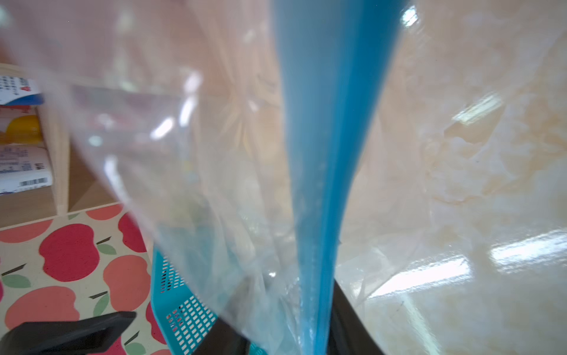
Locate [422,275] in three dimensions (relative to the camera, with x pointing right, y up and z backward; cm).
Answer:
(14.5, -10.1, -20.8)

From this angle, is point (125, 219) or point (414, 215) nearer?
point (414, 215)

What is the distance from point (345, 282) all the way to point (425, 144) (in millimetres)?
186

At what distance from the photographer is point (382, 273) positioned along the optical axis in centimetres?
23.3

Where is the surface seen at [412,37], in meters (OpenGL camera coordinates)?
(0.122, 0.119, -0.189)

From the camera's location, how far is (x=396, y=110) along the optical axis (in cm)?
20.4

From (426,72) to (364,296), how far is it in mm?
244

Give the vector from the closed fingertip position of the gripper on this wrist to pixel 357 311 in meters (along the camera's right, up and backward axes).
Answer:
(0.094, -0.119, -0.162)

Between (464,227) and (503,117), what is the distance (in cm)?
9.3

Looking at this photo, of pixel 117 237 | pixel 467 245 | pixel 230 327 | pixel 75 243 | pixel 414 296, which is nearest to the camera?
pixel 230 327

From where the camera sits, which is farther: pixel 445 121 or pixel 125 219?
pixel 125 219

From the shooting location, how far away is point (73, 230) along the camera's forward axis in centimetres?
72.3

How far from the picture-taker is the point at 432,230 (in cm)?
19.9

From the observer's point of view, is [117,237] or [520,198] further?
[117,237]

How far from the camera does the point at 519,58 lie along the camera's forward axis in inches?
5.96

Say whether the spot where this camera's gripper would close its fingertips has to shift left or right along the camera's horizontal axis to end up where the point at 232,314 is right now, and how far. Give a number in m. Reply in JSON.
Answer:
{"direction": "left", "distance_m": 0.019}

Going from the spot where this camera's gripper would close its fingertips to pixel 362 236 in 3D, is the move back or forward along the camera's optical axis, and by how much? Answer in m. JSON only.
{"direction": "forward", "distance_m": 0.147}

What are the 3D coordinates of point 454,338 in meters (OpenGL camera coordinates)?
(0.170, -0.156, -0.198)

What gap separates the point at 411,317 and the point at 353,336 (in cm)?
22.4

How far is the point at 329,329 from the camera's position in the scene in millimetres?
72

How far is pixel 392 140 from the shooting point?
8.26 inches

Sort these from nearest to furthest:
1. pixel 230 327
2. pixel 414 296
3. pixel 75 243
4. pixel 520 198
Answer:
pixel 230 327
pixel 520 198
pixel 414 296
pixel 75 243

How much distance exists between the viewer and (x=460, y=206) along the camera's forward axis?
0.601 ft

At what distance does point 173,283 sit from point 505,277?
0.574 m

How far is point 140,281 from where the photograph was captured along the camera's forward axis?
2.532ft

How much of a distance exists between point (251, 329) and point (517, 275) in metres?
0.227

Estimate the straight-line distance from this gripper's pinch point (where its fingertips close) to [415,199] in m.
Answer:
0.174
